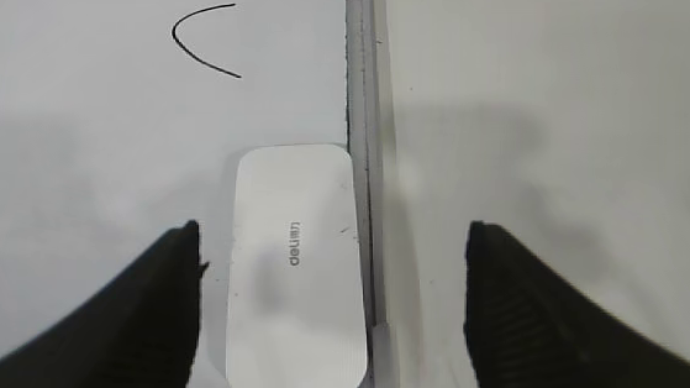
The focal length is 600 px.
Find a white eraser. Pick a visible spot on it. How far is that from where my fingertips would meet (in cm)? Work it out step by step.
Where the fingertips would meet: pixel (330, 265), depth ≈ 12.1 cm
White eraser: pixel (295, 274), depth ≈ 27.9 cm
Ahead = object depth - fingertip depth = 27.9 - 12.1 = 15.8 cm
Right of the fingertips ≈ -1.8 cm
Down from the fingertips ≈ 3.8 cm
Distance = √(ahead² + right² + down²) = √(15.8² + (-1.8)² + 3.8²) = 16.3 cm
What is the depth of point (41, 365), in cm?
7.3
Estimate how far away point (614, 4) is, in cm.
44.3
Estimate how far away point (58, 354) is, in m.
0.075
